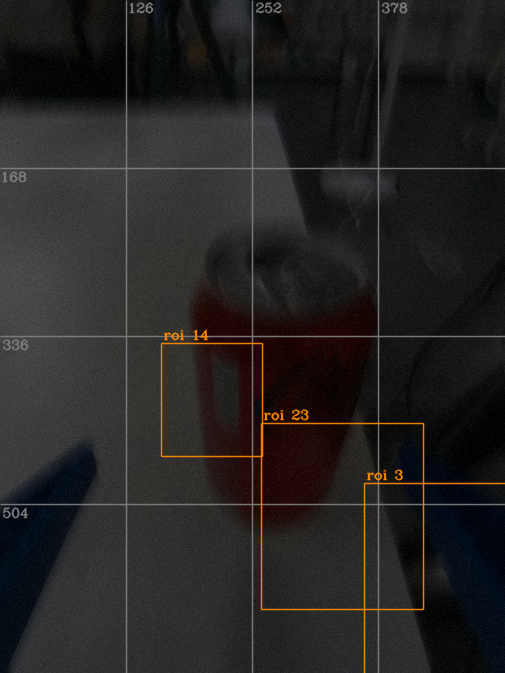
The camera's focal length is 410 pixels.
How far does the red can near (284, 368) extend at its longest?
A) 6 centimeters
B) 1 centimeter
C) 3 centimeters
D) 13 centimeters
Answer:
D
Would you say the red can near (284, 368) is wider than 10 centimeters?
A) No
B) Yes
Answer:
A
